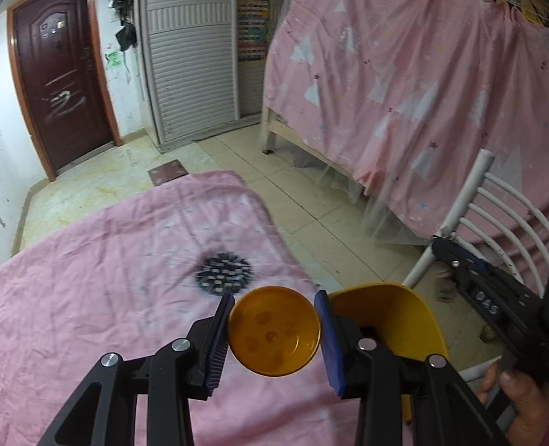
> distance point <360, 257> and point <255, 146>
A. 1.83 metres
B. 1.22 metres
B.
> I want the depth gap: how far behind point <315, 394> is point <424, 249>?
A. 3.93 metres
B. 2.05 metres
C. 0.56 metres
D. 1.07 metres
D.
> what is distance between point <107, 136> and point <315, 394>
A. 10.18 metres
B. 4.17 metres
C. 2.67 metres
D. 6.52 metres
C.
> Quick one: depth of point <107, 136>?
A. 0.63 metres
B. 0.36 metres
C. 1.10 metres
D. 1.91 metres
D.
